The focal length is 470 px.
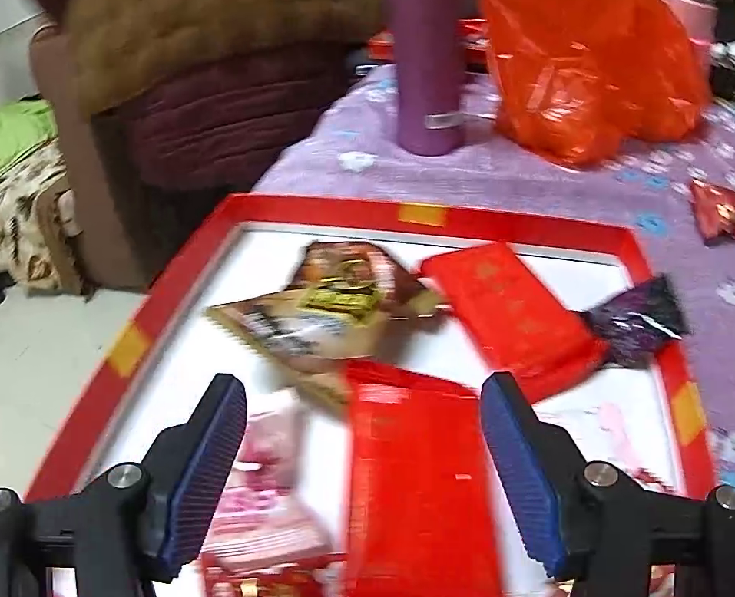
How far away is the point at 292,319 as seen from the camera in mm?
198

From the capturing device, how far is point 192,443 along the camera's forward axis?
8.6cm

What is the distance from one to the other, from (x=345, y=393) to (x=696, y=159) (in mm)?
407

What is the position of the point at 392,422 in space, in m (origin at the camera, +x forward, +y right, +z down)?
(0.172, 0.009, 0.046)

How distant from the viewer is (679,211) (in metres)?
0.311

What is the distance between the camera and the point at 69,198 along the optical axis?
1.205 meters

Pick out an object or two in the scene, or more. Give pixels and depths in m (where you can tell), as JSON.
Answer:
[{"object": "brown pack", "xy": [325, 308], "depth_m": 0.201}, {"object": "long red pack", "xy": [425, 523], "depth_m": 0.143}, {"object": "orange plastic bag", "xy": [578, 39], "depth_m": 0.336}, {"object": "pink pack", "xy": [263, 516], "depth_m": 0.153}, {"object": "purple flask", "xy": [425, 31], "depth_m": 0.327}, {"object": "red-rimmed white tray", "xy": [640, 246]}]

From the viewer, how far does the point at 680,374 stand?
180 mm

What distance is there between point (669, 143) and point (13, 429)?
5.149 feet

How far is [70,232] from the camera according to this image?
1.263 meters

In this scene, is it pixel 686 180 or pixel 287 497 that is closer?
pixel 287 497

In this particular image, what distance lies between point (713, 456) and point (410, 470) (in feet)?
0.394

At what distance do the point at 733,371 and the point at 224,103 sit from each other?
2.317 feet

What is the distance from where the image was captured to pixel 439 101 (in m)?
0.367

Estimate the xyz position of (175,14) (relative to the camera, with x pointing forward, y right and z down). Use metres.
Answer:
(0.590, -0.298, -0.431)

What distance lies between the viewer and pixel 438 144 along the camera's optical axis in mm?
388

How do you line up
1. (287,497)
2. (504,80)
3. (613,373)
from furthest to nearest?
1. (504,80)
2. (613,373)
3. (287,497)
